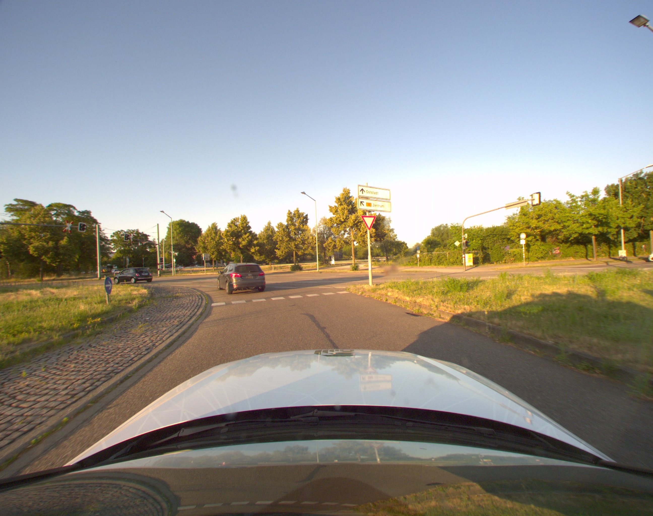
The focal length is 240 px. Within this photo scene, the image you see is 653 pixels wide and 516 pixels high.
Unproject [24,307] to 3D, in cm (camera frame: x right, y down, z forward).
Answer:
(-982, 160, 784)

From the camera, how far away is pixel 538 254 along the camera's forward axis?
3094cm

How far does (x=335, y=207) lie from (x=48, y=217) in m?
43.9

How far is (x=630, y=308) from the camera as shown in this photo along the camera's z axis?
5171 mm

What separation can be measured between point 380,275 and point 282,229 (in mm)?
16594

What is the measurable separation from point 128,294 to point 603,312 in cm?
1561

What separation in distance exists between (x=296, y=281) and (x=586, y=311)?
617 inches

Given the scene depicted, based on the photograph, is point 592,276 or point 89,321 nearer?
point 89,321

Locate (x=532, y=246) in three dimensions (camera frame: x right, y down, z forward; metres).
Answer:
(25.68, -1.26, 31.10)

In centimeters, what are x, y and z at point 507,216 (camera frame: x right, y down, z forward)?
(2434, -553, 3374)

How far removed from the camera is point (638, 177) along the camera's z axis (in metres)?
29.2

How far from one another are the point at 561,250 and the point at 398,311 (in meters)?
38.9

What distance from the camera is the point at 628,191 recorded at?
28.9m

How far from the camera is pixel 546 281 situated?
9562 mm

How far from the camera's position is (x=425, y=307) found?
6.77 metres

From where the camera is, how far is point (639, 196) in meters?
31.2

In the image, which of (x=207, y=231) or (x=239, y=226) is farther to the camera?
(x=207, y=231)

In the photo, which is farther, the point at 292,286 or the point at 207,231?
the point at 207,231

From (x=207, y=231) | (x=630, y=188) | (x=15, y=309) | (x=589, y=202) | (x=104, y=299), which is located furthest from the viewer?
(x=207, y=231)

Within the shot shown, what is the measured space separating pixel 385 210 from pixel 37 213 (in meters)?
52.9

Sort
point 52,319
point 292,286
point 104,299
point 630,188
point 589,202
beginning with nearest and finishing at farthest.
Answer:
1. point 52,319
2. point 104,299
3. point 292,286
4. point 589,202
5. point 630,188

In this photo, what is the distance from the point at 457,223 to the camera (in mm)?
34738

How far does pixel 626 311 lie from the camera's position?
195 inches
